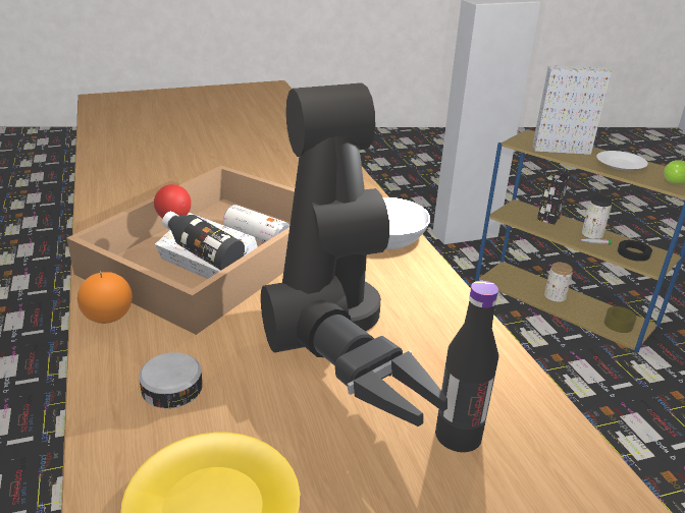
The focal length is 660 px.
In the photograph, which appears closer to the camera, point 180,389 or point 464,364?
point 464,364

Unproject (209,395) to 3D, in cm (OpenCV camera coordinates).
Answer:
(-18.6, 19.4, 91.2)

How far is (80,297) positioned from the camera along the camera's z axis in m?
1.006

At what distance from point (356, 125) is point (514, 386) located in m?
0.440

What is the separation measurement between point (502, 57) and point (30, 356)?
2.125 meters

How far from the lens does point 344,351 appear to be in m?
0.873

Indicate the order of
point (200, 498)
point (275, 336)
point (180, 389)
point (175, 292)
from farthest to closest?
point (175, 292), point (275, 336), point (180, 389), point (200, 498)

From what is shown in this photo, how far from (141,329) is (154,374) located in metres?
0.160

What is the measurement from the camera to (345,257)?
0.994 metres

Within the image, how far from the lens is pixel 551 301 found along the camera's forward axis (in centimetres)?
268.4

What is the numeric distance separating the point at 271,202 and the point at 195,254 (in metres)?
0.289

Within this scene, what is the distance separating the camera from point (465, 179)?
9.583 feet

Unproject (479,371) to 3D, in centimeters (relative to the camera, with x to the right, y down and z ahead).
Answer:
(15.9, 13.4, 77.7)

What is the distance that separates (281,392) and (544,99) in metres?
1.781

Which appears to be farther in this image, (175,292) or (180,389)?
(175,292)

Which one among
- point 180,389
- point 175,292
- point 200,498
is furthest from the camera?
point 175,292

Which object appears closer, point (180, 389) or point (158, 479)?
point (158, 479)

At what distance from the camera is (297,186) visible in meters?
0.979

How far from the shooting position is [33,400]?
82.24 inches

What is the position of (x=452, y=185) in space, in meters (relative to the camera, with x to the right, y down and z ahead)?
(0.478, -0.310, 2.914)

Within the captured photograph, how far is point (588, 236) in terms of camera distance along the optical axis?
98.64 inches

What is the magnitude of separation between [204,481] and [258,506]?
75 millimetres

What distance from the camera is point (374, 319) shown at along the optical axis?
1055mm
